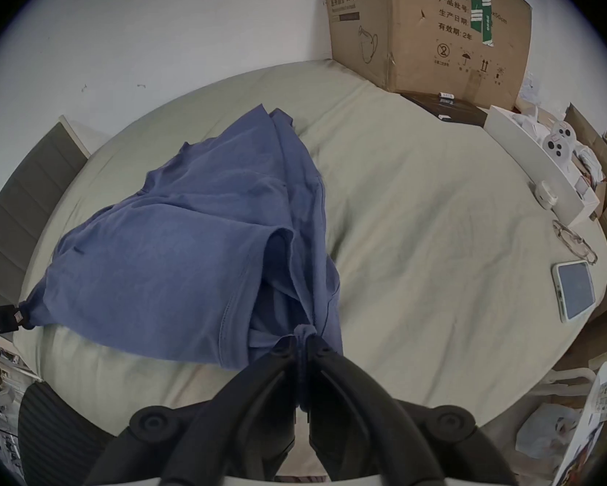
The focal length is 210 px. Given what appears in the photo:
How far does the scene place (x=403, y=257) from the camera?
0.536 ft

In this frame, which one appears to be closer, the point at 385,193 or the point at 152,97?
the point at 385,193

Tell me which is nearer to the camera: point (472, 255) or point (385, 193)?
point (472, 255)

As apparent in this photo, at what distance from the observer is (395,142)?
25.6 cm

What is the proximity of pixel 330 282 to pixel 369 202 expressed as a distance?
99mm

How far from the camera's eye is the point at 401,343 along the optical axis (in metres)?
0.13

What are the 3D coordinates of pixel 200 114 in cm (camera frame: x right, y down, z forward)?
(-26.9, -34.3, 43.8)

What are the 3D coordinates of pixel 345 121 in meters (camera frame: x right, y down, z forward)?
(0.070, -0.199, 0.299)

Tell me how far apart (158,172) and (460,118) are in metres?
0.57

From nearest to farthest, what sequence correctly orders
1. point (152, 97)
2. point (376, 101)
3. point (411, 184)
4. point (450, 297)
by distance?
1. point (450, 297)
2. point (411, 184)
3. point (376, 101)
4. point (152, 97)

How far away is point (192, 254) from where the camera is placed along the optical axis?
0.16 metres

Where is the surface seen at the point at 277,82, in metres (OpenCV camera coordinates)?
(-0.074, -0.484, 0.501)

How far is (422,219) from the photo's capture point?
7.18 inches

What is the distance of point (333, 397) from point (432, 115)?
0.47 m

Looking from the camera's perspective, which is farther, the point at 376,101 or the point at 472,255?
the point at 376,101

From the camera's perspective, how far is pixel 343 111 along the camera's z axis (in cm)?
32.4

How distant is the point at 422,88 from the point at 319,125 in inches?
14.45

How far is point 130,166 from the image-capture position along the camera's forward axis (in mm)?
360

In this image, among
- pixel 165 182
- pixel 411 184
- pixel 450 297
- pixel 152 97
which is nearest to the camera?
pixel 450 297

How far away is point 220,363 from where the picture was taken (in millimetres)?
126

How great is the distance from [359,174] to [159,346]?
266mm

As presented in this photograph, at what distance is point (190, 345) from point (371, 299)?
0.476 ft

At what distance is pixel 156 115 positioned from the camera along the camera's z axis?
0.61 meters
